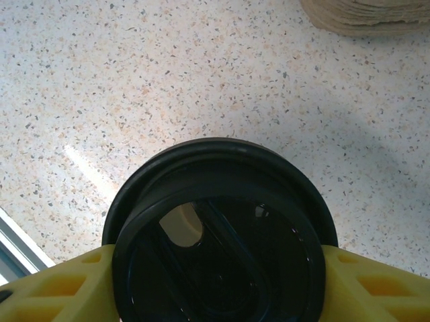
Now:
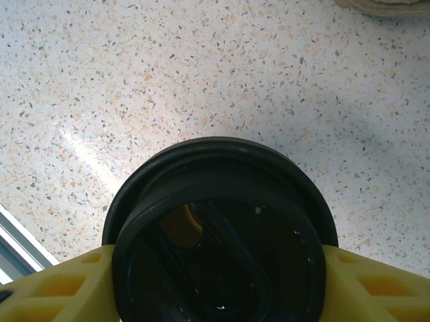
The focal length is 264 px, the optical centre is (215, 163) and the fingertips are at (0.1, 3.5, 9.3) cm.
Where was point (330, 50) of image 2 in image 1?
[310, 66]
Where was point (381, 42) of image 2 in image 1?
[355, 58]
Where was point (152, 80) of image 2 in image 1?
[149, 94]
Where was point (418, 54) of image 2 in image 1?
[389, 69]
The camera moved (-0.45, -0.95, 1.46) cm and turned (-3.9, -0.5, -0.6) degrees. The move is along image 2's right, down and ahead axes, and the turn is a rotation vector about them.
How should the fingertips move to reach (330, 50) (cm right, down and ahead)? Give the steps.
Same point in image 1: (310, 66)
Lens distortion: small
Corrected for the turn = (310, 66) rotated by (3.9, 0.5, 0.6) degrees = (316, 46)
Disparity in x = 316 - 330 = -14 px
Pixels from centre = 316 - 215 = 101 px
Depth = (focal length * move right - pixels from centre * move ahead) / disparity = (264 * (-0.45) - 101 * 1.46) / (-14) = (-118.8 - 147.46) / (-14) = -266.26 / (-14) = 19.0 cm
Right of the camera = (x - centre x) * depth / focal length = (330 - 215) * 19.0 / 264 = 8.3 cm
Down from the camera = (y - centre y) * depth / focal length = (50 - 163) * 19.0 / 264 = -8.1 cm
Offset = (right, down, depth) - fingertips = (8.3, -8.1, 19.0) - (0.1, 3.5, 9.3) = (8.2, -11.6, 9.7) cm
Between the fingers? no
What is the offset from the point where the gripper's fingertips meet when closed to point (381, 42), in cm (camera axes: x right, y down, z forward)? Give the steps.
Same point in image 1: (355, 58)
Lens distortion: small
Corrected for the turn = (355, 58) rotated by (3.9, 0.5, 0.6) degrees = (363, 38)
Disparity in x = 363 - 381 = -18 px
Pixels from centre = 363 - 215 = 148 px
Depth = (focal length * move right - pixels from centre * move ahead) / disparity = (264 * (-0.45) - 148 * 1.46) / (-18) = (-118.8 - 216.08) / (-18) = -334.88 / (-18) = 18.6 cm
Right of the camera ~ 11.8 cm
Down from the camera ~ -8.7 cm
Offset = (right, down, depth) - fingertips = (11.8, -8.7, 18.6) - (0.1, 3.5, 9.3) = (11.7, -12.2, 9.3) cm
Between the fingers? no
